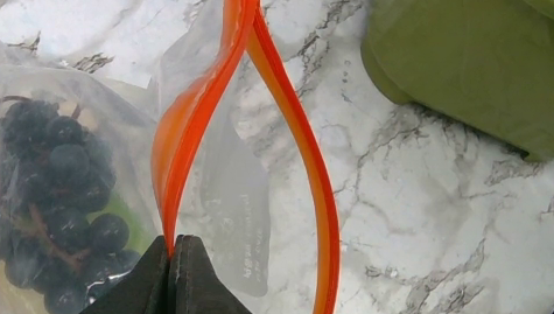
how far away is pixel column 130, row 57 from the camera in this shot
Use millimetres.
About 389 millimetres.

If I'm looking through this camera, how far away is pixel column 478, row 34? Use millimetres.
Maybe 368 millimetres.

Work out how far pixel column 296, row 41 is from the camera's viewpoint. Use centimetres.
It's roughly 45.6 centimetres from the lens.

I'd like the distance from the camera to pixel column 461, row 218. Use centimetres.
45.3 centimetres.

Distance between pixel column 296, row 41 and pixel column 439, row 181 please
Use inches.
Roughly 6.8 inches in a straight line.

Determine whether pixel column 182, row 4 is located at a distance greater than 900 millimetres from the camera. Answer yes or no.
No.

